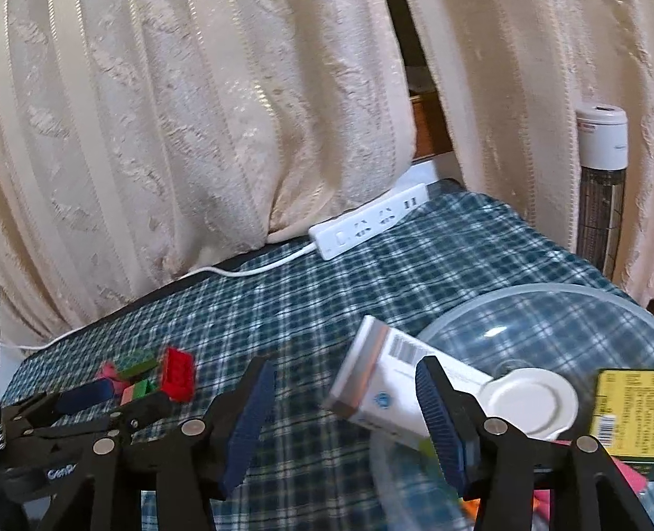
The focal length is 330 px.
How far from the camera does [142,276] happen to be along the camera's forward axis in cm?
56.0

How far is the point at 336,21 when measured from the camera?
298 mm

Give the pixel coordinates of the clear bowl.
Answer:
(640, 338)

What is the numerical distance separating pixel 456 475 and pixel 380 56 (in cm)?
42.3

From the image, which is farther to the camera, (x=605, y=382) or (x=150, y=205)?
(x=150, y=205)

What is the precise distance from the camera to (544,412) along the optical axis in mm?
146

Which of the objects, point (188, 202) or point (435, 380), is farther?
point (188, 202)

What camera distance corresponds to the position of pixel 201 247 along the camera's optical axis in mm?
540

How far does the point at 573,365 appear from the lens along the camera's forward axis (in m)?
0.184

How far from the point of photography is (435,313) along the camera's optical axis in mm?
288

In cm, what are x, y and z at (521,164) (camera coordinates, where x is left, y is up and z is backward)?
(-31.2, 16.8, -44.4)

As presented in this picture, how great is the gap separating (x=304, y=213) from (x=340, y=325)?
0.231 metres

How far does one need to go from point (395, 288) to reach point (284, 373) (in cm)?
14.7

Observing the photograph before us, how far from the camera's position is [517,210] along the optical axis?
499 mm

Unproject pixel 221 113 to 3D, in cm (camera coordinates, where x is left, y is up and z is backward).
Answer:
(14.5, 20.6, -39.3)

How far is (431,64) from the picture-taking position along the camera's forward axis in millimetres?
409

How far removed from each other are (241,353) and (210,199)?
8.89 inches

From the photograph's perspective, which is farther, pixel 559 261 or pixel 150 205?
pixel 150 205
